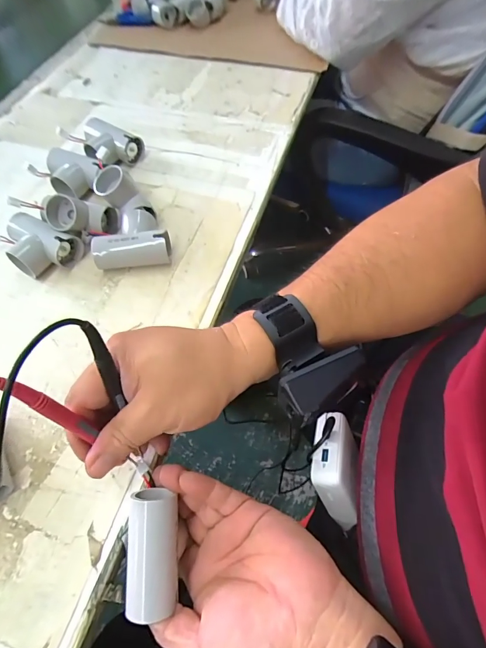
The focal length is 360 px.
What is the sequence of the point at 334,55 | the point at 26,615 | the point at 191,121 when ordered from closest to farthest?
the point at 26,615 → the point at 191,121 → the point at 334,55

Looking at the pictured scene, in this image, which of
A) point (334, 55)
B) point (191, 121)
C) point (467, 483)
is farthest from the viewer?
point (334, 55)

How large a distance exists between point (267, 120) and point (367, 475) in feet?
1.527

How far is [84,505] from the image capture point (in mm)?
269

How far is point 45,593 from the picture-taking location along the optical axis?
9.59 inches

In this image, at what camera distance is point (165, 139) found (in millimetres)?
490

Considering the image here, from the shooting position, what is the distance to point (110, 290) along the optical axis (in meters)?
0.368

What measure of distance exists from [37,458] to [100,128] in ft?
1.300

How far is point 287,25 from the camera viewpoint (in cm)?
60.8

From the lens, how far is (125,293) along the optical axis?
0.366 m

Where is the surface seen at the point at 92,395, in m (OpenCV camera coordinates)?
(-0.097, 0.046, 0.234)

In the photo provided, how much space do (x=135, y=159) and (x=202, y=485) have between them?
0.401m

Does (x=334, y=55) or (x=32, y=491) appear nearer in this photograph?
(x=32, y=491)

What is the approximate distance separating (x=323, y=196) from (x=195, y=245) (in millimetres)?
495

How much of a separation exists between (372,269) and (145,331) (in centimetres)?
16.7

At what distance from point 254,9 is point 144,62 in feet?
0.855

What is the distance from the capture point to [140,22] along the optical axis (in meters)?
0.655

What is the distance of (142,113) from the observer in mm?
519

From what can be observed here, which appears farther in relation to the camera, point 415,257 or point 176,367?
point 415,257

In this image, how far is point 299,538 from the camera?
24.2 cm

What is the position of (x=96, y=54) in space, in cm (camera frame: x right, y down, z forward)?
(-24.2, -44.5, 60.0)

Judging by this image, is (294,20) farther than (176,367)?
Yes

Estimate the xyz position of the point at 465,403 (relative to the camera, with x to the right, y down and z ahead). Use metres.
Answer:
(0.130, 0.046, 0.210)
